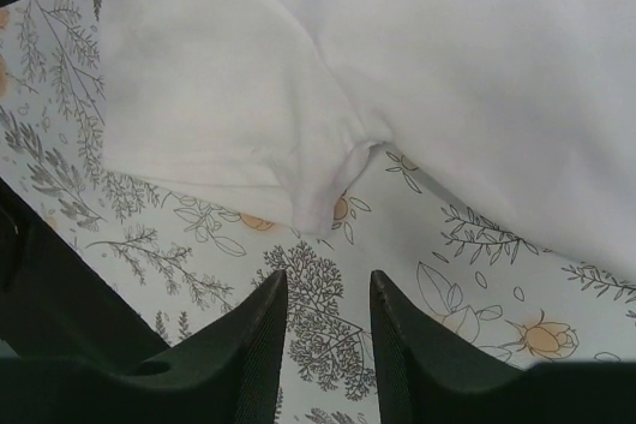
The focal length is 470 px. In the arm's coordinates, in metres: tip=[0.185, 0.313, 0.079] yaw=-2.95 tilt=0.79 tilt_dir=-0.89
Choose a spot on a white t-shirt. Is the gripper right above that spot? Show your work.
White t-shirt: pixel (487, 60)
Spot straight below the gripper: (394, 238)
Offset right in the picture ≈ 0.036 m
Offset up in the picture ≈ 0.071 m
Picture right, in the arm's axes = (cos(yaw), sin(yaw)) = (cos(-2.95), sin(-2.95)) = (-0.982, -0.190)
Picture up, in the arm's axes = (-sin(yaw), cos(yaw)) = (0.190, -0.982)
Move = offset right × picture right + offset up × picture up = 0.036 × (-0.982, -0.190) + 0.071 × (0.190, -0.982) = (-0.022, -0.077) m
Goal = tip + move = (0.185, 0.313) + (-0.022, -0.077) = (0.163, 0.236) m
Distance to move = √((-0.022)² + (-0.077)²) = 0.080 m
Lined up (within 0.02 m)? 0.080 ≥ 0.02, so no
